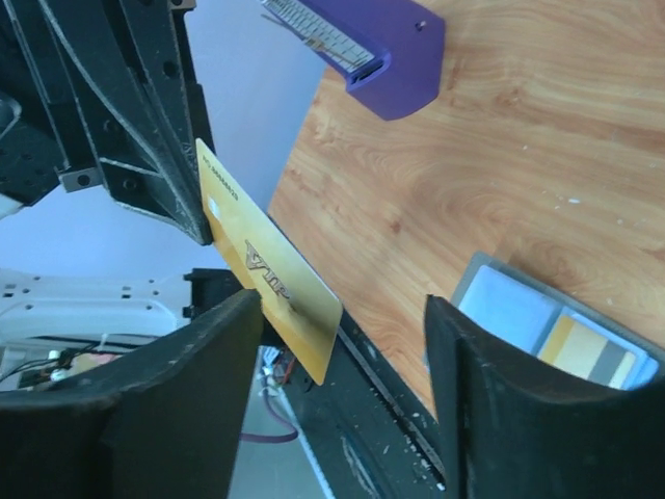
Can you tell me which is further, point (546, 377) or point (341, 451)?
point (341, 451)

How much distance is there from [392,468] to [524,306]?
20.5 centimetres

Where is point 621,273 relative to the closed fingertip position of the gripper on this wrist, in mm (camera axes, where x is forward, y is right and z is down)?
(128, 185, -1)

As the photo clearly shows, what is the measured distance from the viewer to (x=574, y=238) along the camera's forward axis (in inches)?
12.20

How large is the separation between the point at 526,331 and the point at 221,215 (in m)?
0.237

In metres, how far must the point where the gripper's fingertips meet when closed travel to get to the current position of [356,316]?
0.360

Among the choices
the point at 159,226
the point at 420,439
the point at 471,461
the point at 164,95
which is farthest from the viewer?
the point at 159,226

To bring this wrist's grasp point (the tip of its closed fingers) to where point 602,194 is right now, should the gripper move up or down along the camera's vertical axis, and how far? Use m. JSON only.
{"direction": "up", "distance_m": 0.055}

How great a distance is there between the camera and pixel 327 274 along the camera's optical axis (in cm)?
57.6

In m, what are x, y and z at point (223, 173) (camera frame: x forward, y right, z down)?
(0.153, -0.036, -0.026)

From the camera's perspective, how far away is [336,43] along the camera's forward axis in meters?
0.451

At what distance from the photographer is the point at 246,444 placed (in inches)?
25.57

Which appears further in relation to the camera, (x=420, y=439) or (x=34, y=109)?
(x=420, y=439)

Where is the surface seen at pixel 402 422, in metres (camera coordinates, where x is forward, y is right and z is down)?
(0.413, 0.066, 0.162)

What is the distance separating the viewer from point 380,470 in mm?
418

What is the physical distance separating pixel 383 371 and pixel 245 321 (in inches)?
13.98

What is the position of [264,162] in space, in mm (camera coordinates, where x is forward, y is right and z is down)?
(816, -122, -157)

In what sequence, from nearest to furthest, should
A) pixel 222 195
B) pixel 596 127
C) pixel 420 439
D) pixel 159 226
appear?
pixel 222 195, pixel 596 127, pixel 420 439, pixel 159 226

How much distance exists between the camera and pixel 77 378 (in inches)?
3.15

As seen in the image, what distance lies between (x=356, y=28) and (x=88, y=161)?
30.2cm

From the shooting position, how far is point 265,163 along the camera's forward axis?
819 millimetres

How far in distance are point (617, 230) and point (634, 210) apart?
1.6cm

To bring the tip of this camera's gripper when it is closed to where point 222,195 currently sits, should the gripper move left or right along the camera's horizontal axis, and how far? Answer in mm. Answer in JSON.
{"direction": "left", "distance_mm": 42}

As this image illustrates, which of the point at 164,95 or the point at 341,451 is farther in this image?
the point at 341,451

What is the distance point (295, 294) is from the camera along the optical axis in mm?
143

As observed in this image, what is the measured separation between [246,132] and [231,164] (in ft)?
0.209

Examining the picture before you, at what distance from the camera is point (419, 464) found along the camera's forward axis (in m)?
0.383
